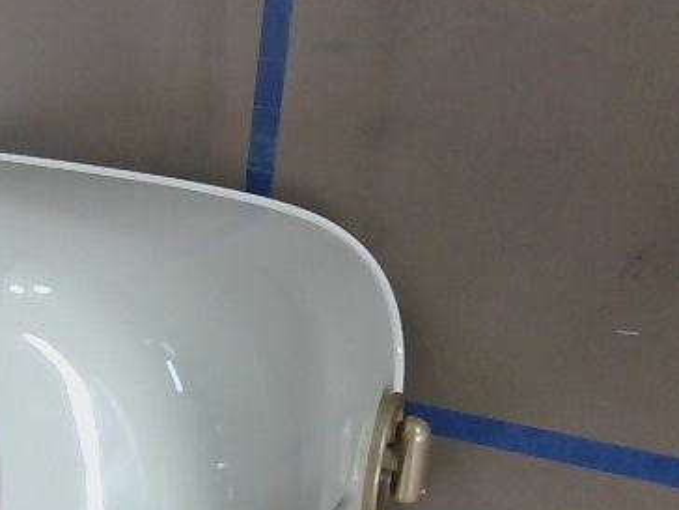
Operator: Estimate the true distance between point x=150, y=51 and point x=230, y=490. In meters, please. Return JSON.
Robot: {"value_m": 0.194}
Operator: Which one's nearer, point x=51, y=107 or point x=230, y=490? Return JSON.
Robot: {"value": "point x=230, y=490"}
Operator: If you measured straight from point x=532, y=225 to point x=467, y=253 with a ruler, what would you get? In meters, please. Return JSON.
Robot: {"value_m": 0.022}
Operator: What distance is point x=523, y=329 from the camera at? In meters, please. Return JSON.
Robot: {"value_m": 0.287}
